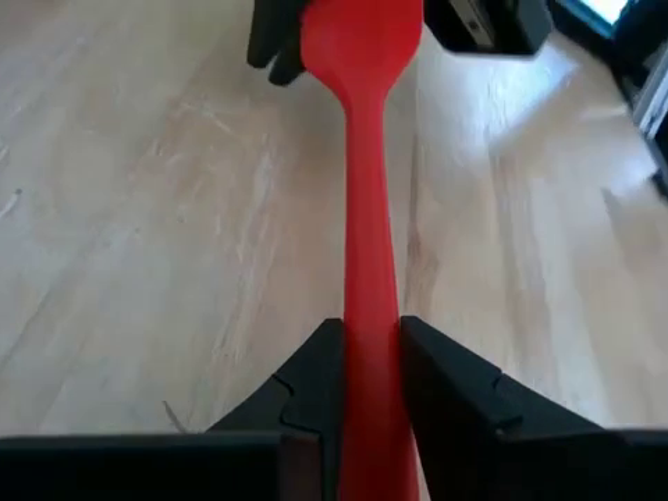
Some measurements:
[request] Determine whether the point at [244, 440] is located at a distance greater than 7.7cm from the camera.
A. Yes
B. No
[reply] B
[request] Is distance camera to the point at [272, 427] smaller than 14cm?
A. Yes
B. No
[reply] A
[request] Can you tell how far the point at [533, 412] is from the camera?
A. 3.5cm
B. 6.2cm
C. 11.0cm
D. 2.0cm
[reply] B
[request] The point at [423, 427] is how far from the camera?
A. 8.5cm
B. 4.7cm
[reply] A
